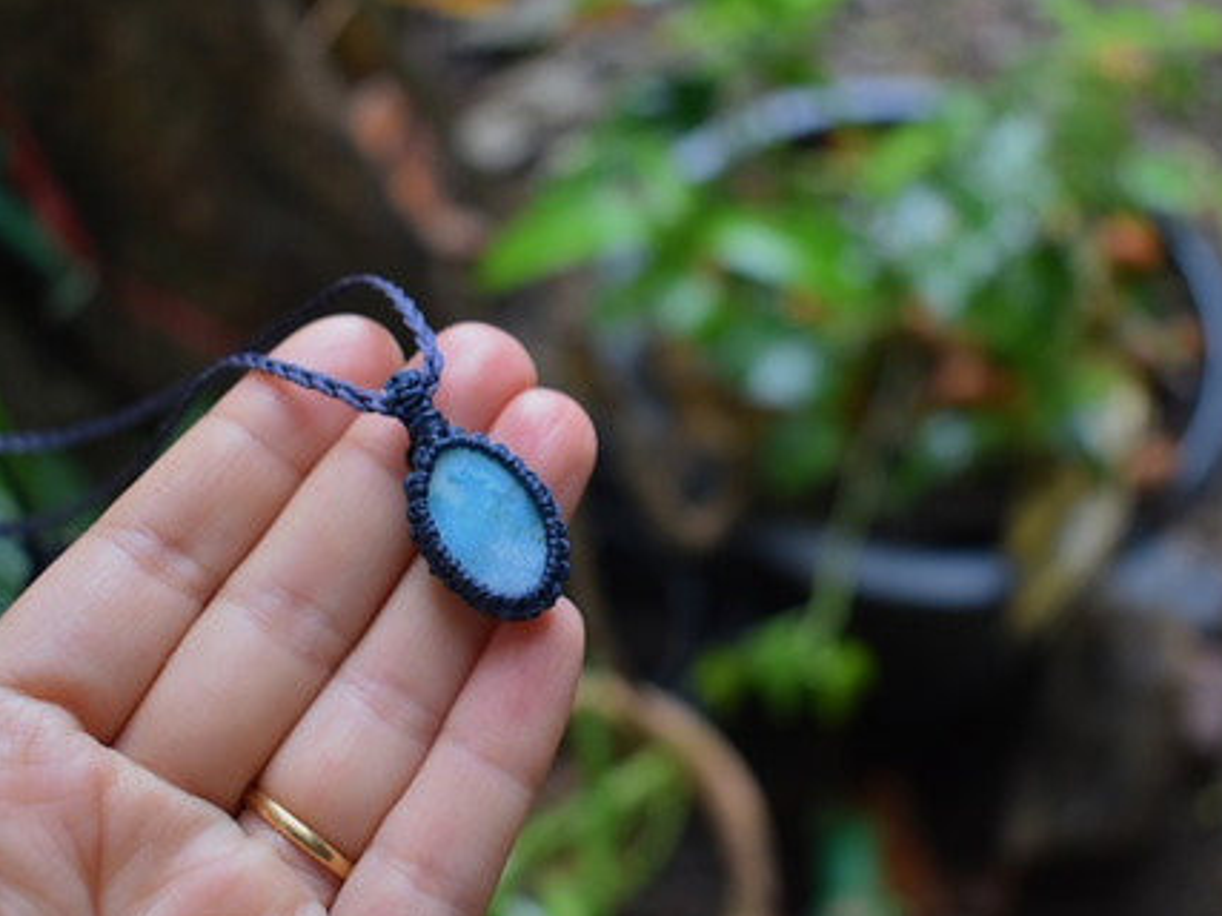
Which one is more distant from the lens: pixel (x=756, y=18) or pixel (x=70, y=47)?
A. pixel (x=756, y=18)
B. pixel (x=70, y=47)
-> A.
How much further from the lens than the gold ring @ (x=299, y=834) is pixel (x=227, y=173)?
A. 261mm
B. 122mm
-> B.
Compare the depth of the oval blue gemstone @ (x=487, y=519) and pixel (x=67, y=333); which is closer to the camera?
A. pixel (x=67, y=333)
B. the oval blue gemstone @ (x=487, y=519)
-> B.
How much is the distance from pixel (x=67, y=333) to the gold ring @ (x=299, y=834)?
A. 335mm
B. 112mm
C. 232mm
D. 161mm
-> D.
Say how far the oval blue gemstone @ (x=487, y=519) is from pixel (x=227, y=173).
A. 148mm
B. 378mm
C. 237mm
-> A.
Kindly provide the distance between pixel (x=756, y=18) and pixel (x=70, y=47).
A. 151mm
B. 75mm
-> A.
